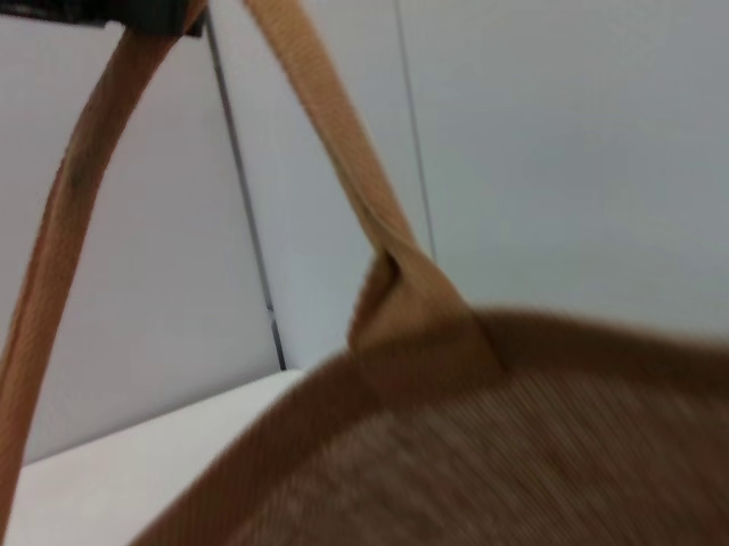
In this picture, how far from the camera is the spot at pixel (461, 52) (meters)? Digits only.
0.502

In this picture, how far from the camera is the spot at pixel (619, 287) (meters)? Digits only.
0.431

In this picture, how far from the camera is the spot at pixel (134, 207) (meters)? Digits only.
0.815

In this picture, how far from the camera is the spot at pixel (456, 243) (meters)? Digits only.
0.559

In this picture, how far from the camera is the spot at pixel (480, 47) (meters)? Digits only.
0.485

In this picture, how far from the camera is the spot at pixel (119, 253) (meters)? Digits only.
0.810

